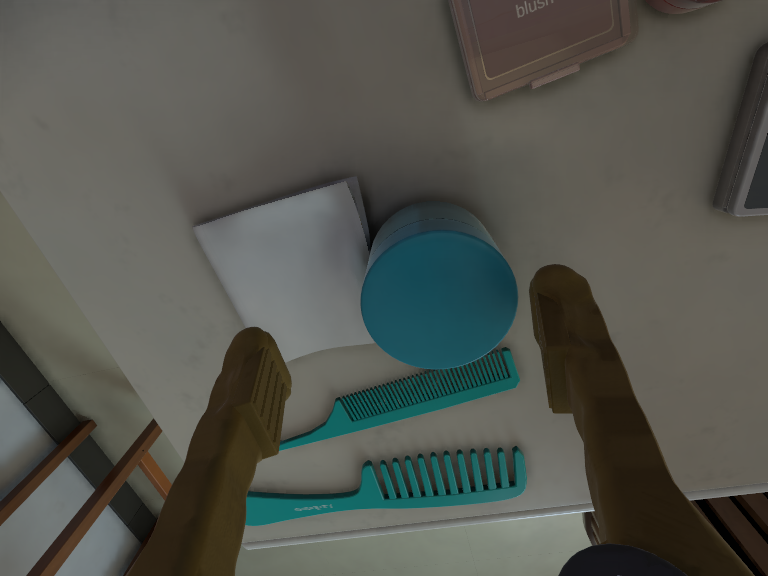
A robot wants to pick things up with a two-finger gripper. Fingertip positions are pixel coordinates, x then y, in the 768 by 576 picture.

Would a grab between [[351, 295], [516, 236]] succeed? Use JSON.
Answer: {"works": true}

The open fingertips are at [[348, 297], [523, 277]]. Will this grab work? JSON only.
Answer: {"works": true}

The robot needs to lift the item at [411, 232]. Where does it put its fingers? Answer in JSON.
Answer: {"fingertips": [[344, 288], [526, 258]]}

